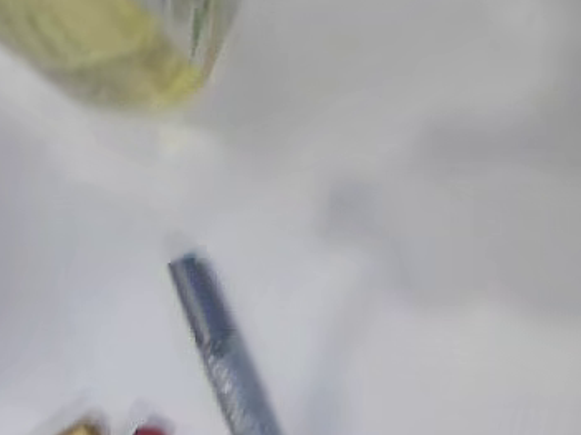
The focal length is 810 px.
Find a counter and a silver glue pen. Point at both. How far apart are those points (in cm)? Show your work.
Counter: at (542, 371), depth ≈ 28.3 cm
Silver glue pen: at (247, 420), depth ≈ 28.5 cm
Difference across the image ≈ 10.4 cm
Depth difference = 28.5 − 28.3 = 0.2 cm
Straight-line distance = √(difference across the image² + depth difference²) = √(10.4² + 0.2²) = 10.4 cm
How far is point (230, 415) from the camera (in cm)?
28.7
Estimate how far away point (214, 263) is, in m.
0.298
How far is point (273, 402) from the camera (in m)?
0.293
